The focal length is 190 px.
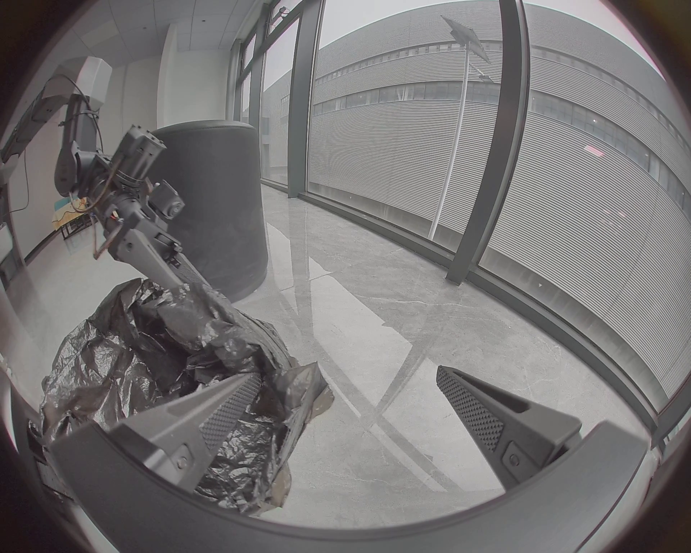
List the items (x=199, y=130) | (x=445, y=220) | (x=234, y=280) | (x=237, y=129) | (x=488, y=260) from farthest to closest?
(x=445, y=220)
(x=488, y=260)
(x=234, y=280)
(x=237, y=129)
(x=199, y=130)

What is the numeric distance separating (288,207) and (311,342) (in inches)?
46.56

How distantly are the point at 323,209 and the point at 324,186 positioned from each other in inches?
8.51

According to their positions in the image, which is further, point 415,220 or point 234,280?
point 415,220

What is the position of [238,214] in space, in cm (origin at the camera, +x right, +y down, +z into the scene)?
(-24.5, -14.5, 38.0)

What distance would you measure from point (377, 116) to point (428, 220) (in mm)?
621

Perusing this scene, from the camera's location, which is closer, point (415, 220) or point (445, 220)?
point (445, 220)

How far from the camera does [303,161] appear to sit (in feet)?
4.649

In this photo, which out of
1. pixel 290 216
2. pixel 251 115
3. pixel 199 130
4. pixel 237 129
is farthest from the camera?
pixel 251 115

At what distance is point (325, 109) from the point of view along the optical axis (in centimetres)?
103.4

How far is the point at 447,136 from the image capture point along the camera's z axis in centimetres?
57.3

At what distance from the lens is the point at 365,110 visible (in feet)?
2.673

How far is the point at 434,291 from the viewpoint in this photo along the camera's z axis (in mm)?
602

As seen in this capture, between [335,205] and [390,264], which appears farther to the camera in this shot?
[335,205]

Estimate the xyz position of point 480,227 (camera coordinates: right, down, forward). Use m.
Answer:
(0.464, -0.168, 0.530)

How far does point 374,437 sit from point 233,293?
0.470 metres

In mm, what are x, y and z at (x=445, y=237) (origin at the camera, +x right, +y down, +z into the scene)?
(460, -180, 772)

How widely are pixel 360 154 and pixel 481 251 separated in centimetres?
84.4

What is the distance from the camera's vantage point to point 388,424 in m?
0.271

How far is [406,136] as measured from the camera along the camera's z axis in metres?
0.711

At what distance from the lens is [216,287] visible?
16.51 inches

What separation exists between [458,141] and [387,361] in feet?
2.669

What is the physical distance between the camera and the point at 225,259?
1.306 feet
